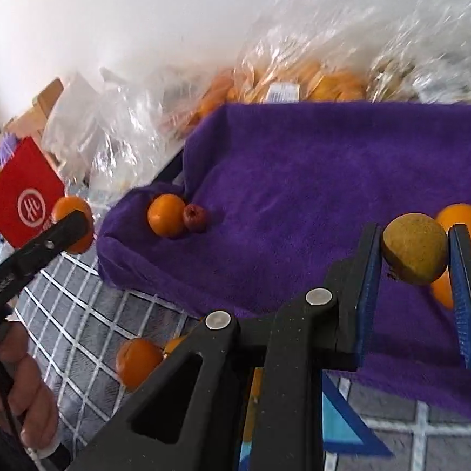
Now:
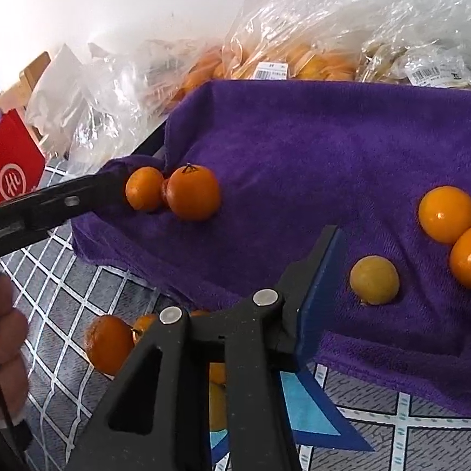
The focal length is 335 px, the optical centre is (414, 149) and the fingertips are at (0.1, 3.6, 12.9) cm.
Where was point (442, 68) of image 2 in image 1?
[450, 83]
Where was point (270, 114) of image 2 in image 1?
[285, 136]
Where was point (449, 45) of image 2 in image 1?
[456, 59]
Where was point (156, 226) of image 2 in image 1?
[180, 251]
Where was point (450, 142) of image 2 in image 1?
[461, 157]
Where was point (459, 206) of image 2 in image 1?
out of view
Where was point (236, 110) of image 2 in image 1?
[252, 133]
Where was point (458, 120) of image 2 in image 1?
[468, 134]
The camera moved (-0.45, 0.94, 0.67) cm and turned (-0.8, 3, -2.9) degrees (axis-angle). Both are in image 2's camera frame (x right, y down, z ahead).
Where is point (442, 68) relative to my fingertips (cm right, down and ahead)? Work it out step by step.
In image 1: (450, 83)
Lens distortion: small
Without the rotation = (450, 83) rotated by (0.8, -3, 2.9) degrees = (436, 80)
Disparity in y = 80 - 68 = 12 px
Pixels from centre = 80 - 149 = -69 px
Depth = (focal length * move down - pixels from centre * move ahead) / disparity = (335 * 0.94 - (-69) * 0.67) / 12 = (314.9 - (-46.23)) / 12 = 361.13 / 12 = 30.1 cm
Right of the camera = (x - centre x) * depth / focal length = (442 - 414) * 30.1 / 335 = 2.5 cm
Down from the camera = (y - centre y) * depth / focal length = (68 - 149) * 30.1 / 335 = -7.3 cm
From the fingertips = (right, down, depth) - fingertips = (2.5, -7.3, 30.1) - (0.1, 3.6, 12.9) = (2.4, -10.9, 17.2) cm
Would closing now pinch that exact spot? no
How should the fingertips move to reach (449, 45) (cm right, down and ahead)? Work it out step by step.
In image 1: (456, 59)
Lens distortion: too large to triangulate
Depth ~ 30.3 cm
Right of the camera ~ 3.3 cm
Down from the camera ~ -9.8 cm
From the fingertips = (right, down, depth) - fingertips = (3.3, -9.8, 30.3) - (0.1, 3.6, 12.9) = (3.2, -13.4, 17.4) cm
Would closing now pinch that exact spot? no
